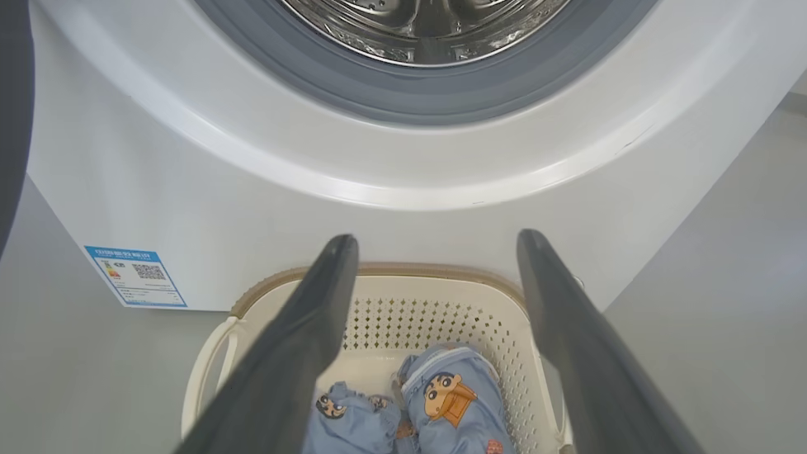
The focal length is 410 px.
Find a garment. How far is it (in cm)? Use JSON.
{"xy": [450, 389], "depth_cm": 36.1}
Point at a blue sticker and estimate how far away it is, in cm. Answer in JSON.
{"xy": [134, 271], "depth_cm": 38.6}
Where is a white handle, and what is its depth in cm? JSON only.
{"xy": [193, 394], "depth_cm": 27.4}
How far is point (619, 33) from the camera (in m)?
0.273
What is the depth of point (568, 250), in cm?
41.4
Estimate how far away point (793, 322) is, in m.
0.600
